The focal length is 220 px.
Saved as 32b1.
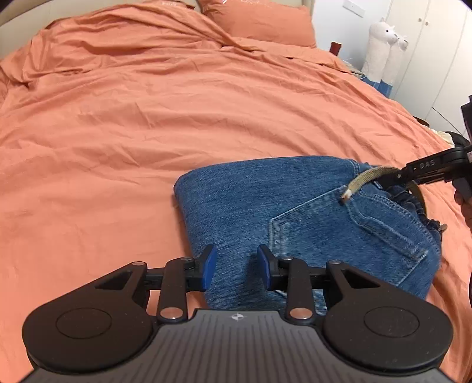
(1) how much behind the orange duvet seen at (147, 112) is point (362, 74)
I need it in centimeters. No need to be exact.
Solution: 102 centimetres
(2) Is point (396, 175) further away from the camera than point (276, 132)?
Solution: no
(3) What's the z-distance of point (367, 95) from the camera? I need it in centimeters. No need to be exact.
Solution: 54 centimetres
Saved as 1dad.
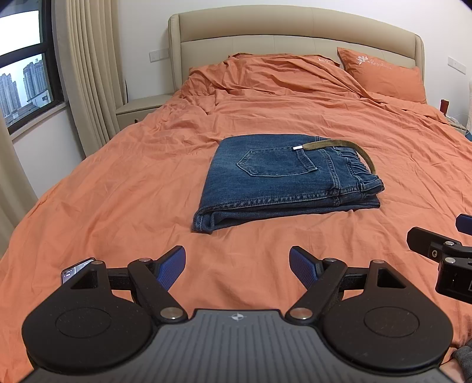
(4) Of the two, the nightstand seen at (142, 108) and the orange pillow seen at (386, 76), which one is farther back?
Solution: the nightstand
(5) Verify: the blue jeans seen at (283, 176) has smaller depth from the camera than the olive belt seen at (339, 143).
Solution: yes
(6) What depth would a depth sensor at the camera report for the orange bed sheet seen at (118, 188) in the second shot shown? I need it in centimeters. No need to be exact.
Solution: 40 centimetres
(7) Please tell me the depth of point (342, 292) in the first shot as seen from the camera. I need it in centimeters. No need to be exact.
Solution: 7 centimetres
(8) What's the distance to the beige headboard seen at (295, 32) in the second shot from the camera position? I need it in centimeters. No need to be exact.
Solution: 110 centimetres
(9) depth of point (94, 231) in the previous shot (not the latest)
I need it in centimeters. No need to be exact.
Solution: 19 centimetres
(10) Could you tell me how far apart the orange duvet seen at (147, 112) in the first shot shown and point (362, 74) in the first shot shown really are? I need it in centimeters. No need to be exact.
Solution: 178 centimetres
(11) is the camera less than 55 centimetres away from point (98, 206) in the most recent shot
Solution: yes
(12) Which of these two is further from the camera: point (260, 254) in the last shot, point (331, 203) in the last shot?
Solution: point (331, 203) in the last shot
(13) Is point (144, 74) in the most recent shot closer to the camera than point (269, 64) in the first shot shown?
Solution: no
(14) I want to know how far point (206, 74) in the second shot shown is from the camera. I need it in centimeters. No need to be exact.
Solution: 109 centimetres
